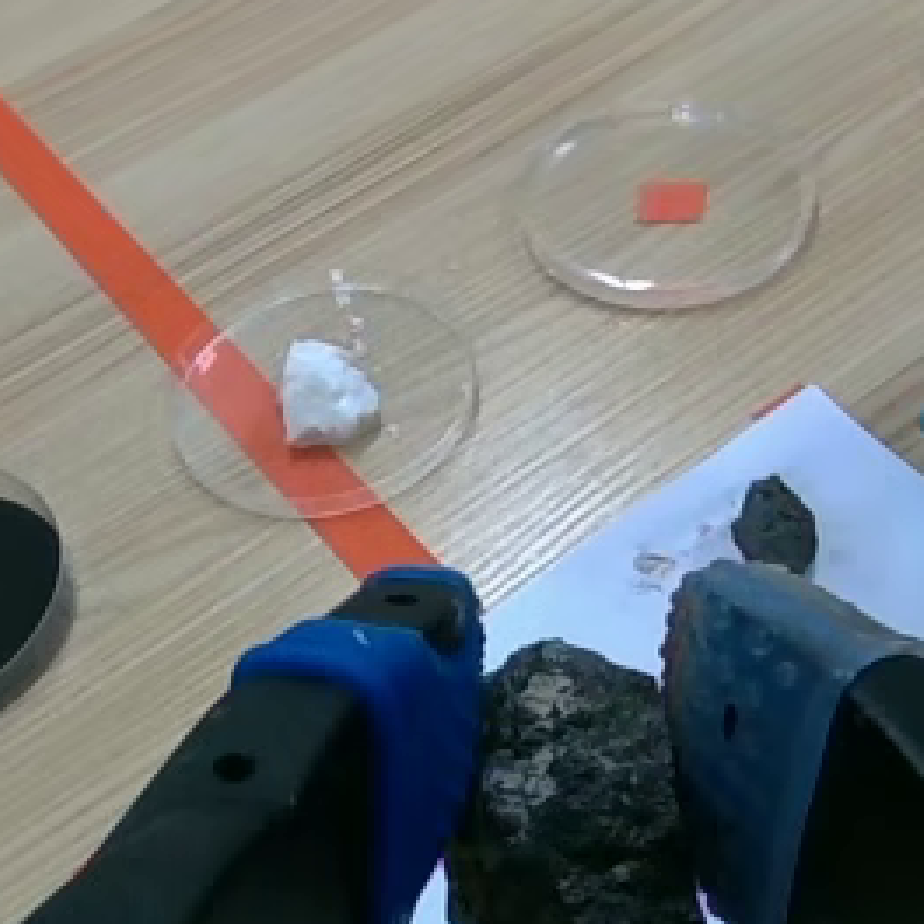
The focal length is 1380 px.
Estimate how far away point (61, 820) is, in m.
0.342
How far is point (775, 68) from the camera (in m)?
0.469
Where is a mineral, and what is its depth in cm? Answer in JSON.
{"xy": [579, 834], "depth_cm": 13.5}
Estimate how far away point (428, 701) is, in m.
0.123
